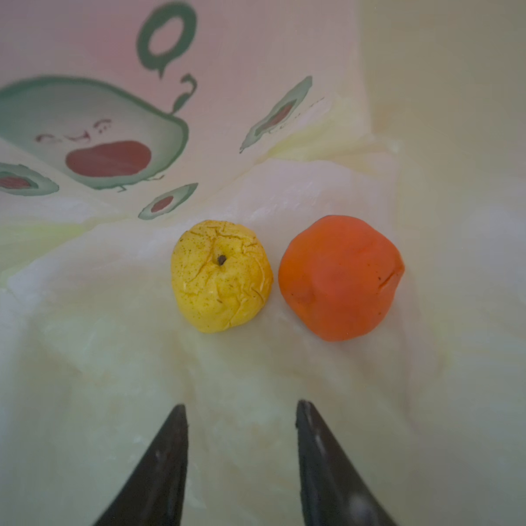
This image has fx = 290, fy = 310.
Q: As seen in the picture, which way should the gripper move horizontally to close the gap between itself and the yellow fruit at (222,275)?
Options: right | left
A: left
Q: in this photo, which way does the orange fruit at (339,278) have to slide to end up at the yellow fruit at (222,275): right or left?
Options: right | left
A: left
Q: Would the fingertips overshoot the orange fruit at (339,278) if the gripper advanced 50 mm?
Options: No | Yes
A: No
